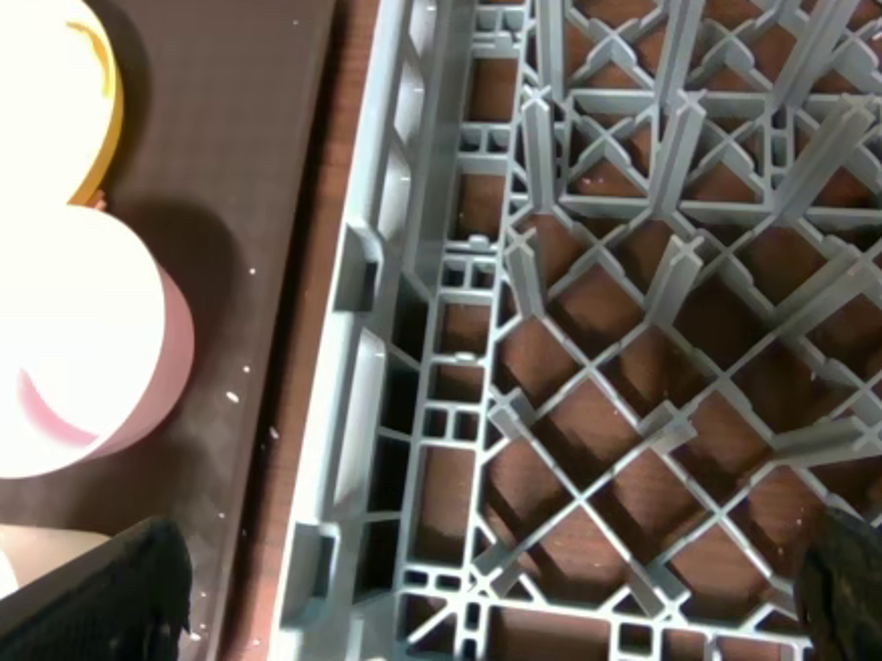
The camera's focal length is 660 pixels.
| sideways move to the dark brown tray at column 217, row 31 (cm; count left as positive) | 15 |
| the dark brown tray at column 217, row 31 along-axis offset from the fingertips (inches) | 13 |
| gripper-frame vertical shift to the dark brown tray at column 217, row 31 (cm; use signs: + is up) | 7 |
